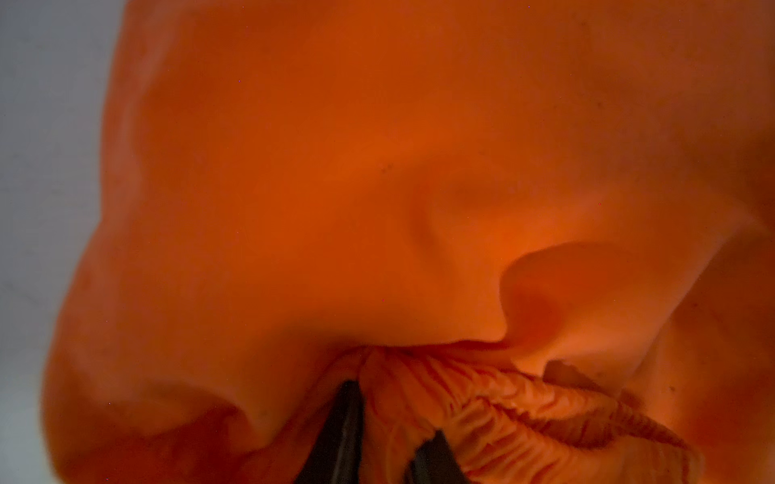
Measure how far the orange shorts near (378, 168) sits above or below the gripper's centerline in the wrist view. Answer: up by 7.0 cm
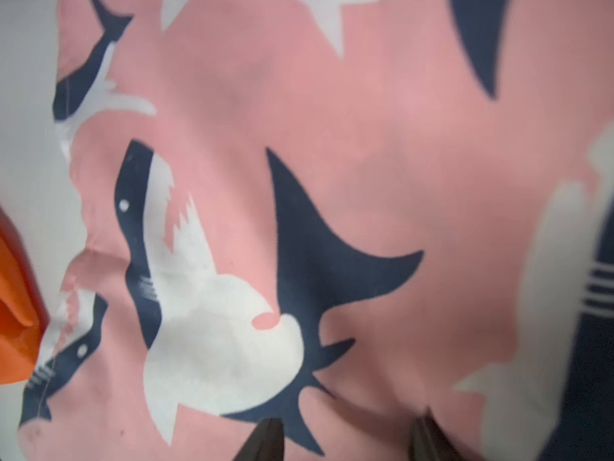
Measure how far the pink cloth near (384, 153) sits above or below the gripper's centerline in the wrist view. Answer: up by 6.8 cm
